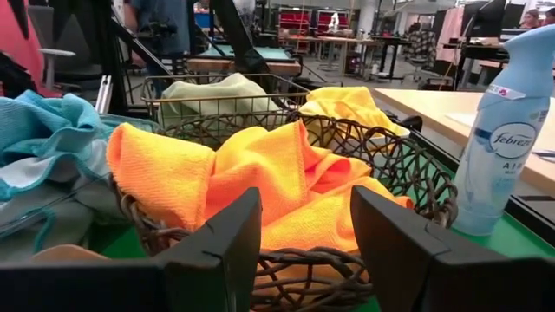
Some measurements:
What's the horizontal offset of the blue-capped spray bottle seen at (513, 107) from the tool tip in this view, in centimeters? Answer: Maybe 24.0cm to the right.
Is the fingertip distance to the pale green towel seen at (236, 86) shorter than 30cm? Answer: No
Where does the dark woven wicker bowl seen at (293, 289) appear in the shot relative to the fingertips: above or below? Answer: In the shot, the dark woven wicker bowl seen at (293, 289) is below the fingertips.
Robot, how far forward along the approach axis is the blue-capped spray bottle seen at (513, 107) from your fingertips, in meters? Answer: Approx. 0.197m.
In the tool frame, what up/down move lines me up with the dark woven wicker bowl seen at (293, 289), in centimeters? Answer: Move 7.7cm down.
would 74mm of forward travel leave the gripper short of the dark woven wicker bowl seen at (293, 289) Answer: No
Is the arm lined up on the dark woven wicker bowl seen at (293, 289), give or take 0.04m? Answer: No
